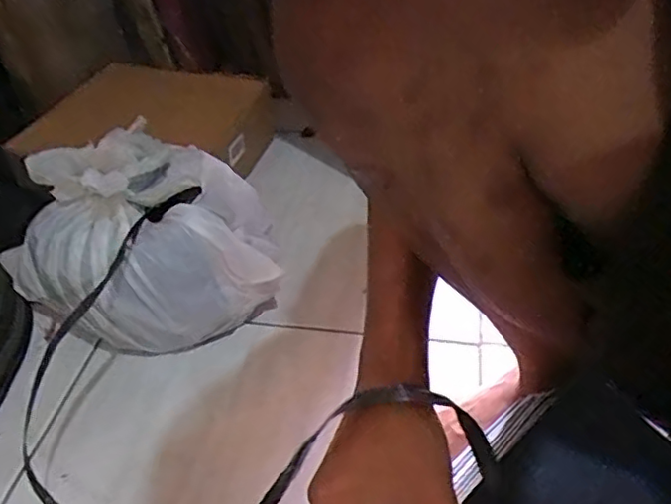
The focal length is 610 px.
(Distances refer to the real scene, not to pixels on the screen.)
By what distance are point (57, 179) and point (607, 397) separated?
505mm

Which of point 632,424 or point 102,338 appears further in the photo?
point 102,338

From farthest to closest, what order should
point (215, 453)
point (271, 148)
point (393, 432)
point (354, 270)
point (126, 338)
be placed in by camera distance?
1. point (271, 148)
2. point (354, 270)
3. point (126, 338)
4. point (215, 453)
5. point (393, 432)

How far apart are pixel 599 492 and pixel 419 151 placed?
235 millimetres

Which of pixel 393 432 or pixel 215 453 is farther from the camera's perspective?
pixel 215 453

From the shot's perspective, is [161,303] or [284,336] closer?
[161,303]

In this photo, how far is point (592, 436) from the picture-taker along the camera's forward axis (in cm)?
34.4

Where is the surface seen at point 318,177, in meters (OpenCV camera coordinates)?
(-0.023, -0.101, 0.818)

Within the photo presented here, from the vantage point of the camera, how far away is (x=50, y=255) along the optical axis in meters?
0.545

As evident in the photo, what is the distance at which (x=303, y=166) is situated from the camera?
828 mm

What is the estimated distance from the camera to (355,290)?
689 millimetres

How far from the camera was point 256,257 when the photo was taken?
1.951ft

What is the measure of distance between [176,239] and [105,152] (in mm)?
106

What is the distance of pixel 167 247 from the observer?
0.543 metres

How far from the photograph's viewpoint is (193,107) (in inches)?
29.33

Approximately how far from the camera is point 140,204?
593 millimetres

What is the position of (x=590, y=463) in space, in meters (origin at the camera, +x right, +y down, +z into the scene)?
(0.144, 0.120, 0.341)

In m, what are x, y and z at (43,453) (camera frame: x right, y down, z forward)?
(-0.262, 0.181, 0.546)

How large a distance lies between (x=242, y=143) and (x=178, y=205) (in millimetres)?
240

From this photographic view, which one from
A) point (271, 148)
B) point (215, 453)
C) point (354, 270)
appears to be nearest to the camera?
point (215, 453)

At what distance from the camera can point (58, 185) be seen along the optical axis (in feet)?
1.902

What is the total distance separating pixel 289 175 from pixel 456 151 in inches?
23.83

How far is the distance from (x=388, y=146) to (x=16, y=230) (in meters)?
0.643
